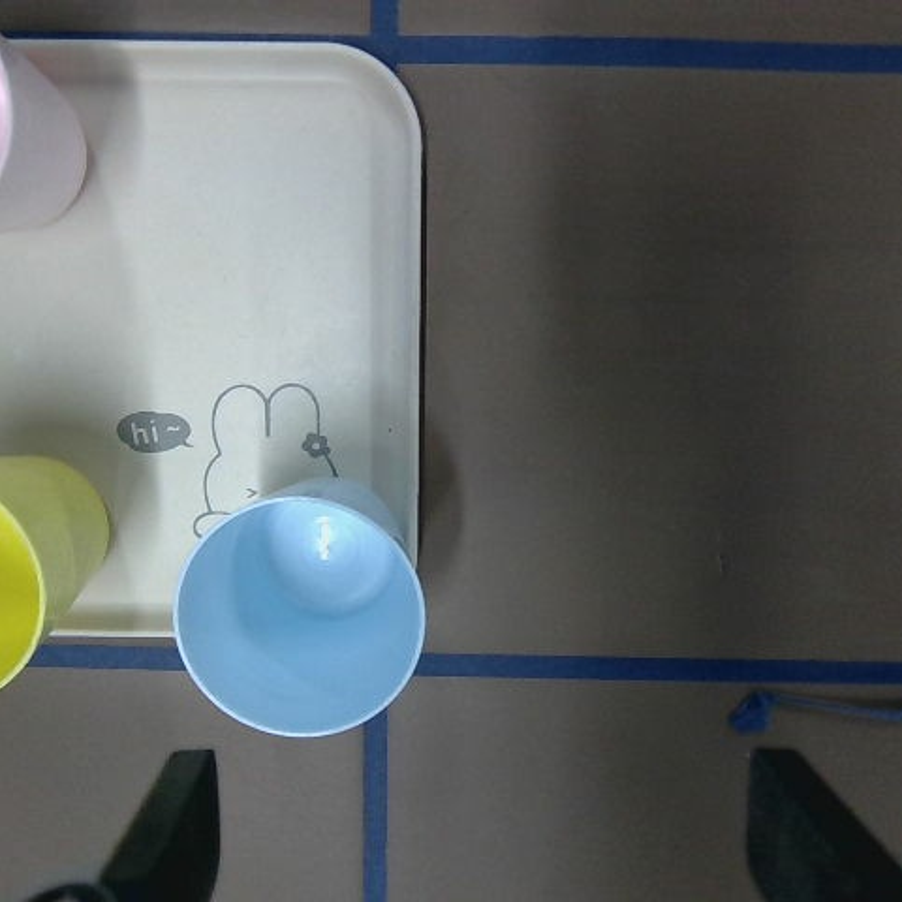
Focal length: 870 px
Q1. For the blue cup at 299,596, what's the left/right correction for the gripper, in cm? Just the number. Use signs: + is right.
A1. -6.3

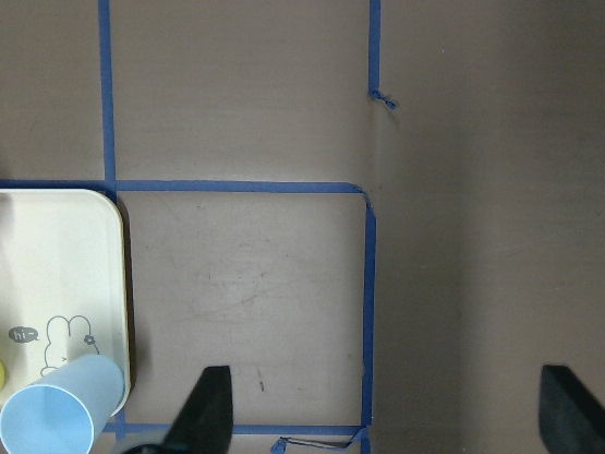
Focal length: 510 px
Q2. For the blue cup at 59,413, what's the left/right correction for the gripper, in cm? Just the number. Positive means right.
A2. -28.4

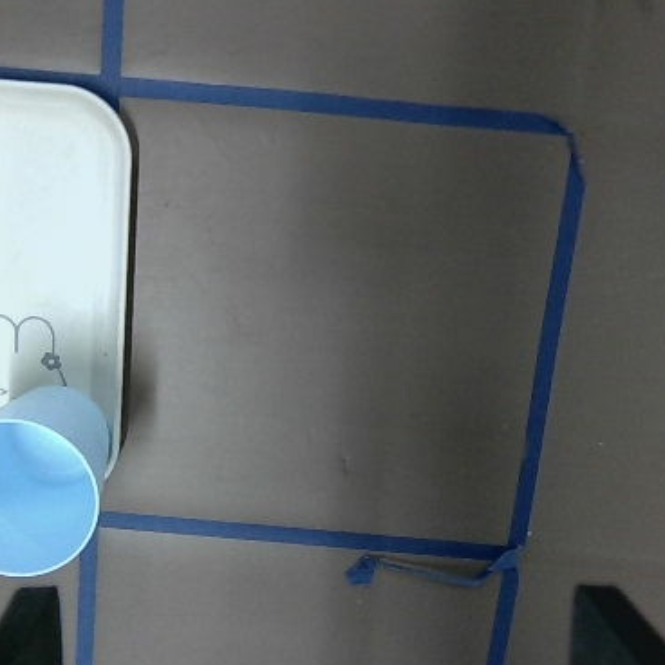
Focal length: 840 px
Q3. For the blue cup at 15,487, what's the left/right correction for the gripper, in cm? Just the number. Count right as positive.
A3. -14.3

